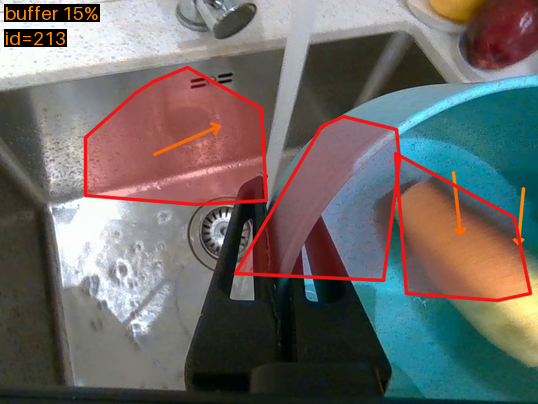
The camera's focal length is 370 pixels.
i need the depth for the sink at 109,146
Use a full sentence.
The distance between the camera and the sink at 109,146 comes out to 418 millimeters.
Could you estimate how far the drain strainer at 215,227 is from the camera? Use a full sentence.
Seen from the camera, the drain strainer at 215,227 lies at a depth of 509 millimeters.
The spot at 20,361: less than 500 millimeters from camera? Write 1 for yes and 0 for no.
1
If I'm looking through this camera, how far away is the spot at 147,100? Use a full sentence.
The z-distance from the camera to the spot at 147,100 is 386 millimeters.
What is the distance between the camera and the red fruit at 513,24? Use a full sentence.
Looking through the camera, the red fruit at 513,24 is about 389 millimeters away.
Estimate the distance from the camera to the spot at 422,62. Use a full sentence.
By my estimate, the spot at 422,62 is 451 millimeters from the camera.
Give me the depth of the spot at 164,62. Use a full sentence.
The distance from the camera to the spot at 164,62 is 362 millimeters.
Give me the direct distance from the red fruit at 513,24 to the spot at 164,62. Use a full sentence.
Measured in 3D, the distance from the red fruit at 513,24 to the spot at 164,62 is 351 millimeters.
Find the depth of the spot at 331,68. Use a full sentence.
The spot at 331,68 sits 457 millimeters from the camera.
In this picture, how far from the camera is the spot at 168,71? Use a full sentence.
The spot at 168,71 is at a depth of 367 millimeters.
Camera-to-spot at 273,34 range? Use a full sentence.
In camera coordinates, the spot at 273,34 has a depth of 418 millimeters.
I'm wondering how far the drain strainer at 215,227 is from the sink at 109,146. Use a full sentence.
Between the sink at 109,146 and the drain strainer at 215,227, the distance is 177 millimeters.
